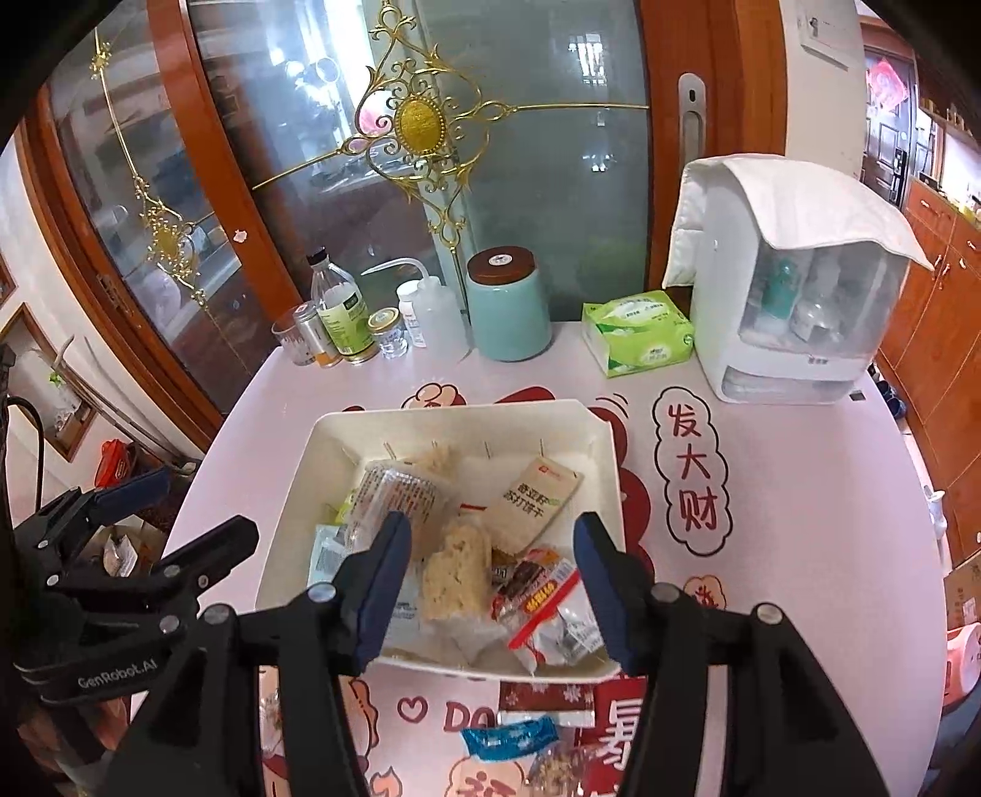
<question>Which horizontal direction must the white appliance seen at (795, 259) itself travel to be centred in the picture?
[1] right
[2] left</question>
<answer>2</answer>
<question>For a robot that picked up the white appliance seen at (795, 259), which way would it carry it to reach the green tissue pack seen at (631, 333), left or right in the frame?
[1] right
[2] left</question>
<answer>2</answer>
<question>Against the green tissue pack seen at (631, 333), is the blue packet seen at (506, 742) down or up in the picture?
[1] down
[2] up</question>
<answer>1</answer>
<question>In the wrist camera image, does the blue packet seen at (506, 742) need to be moved right or left to be at the white appliance seen at (795, 259)?
[1] right
[2] left</question>
<answer>1</answer>
<question>The blue packet seen at (506, 742) doesn't move. Which direction in the frame, up or down, does the teal canister seen at (506, 292) have to travel to reach it?
[1] up
[2] down</question>
<answer>2</answer>
<question>which direction does the white appliance seen at (795, 259) need to be dragged to reach the teal canister seen at (506, 292), right or left?
[1] right
[2] left</question>
<answer>2</answer>
<question>Would a robot that picked up the blue packet seen at (506, 742) and carried it to the green tissue pack seen at (631, 333) need to move it farther from the camera or closer to the camera?
[1] closer
[2] farther</question>
<answer>2</answer>
